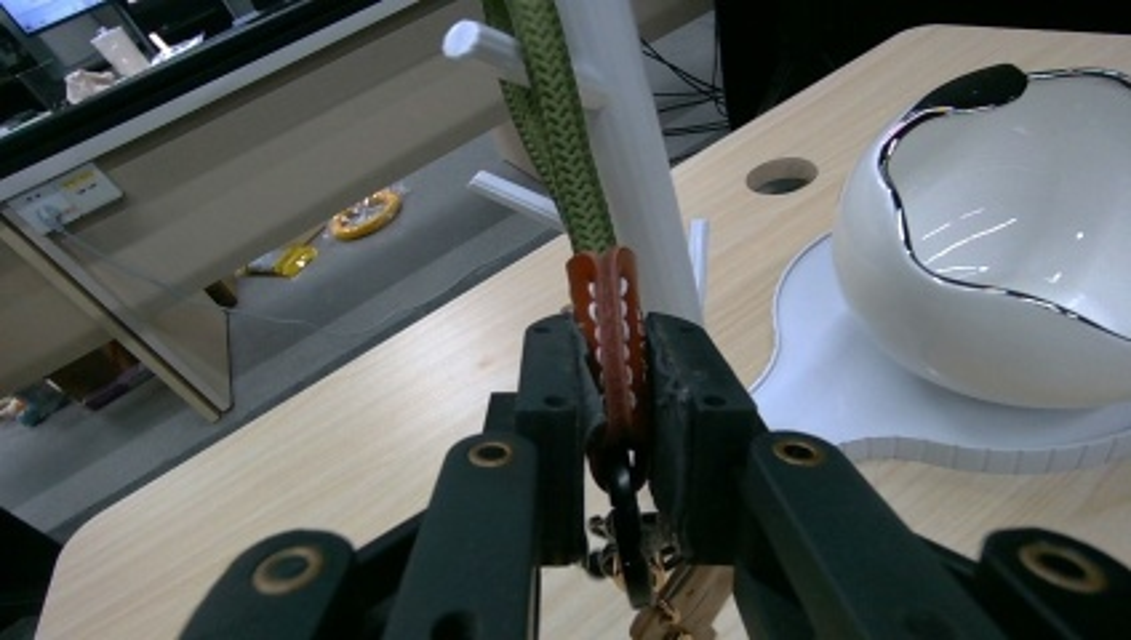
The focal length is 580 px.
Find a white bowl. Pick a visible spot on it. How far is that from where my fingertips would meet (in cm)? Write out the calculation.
Where the fingertips would meet: at (614, 358), depth ~ 11.4 cm
White bowl: at (982, 228), depth ~ 26.2 cm
Forward = object depth - fingertip depth = 26.2 - 11.4 = 14.8 cm
Right of the fingertips ~ 18.1 cm
Down from the fingertips ~ -5.0 cm
Total distance = sqrt(forward**2 + right**2 + down**2) = sqrt(14.8**2 + 18.1**2 + (-5.0)**2) = 23.9 cm
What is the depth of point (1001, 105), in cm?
20.2
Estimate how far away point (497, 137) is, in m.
2.093
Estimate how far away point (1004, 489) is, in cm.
22.1
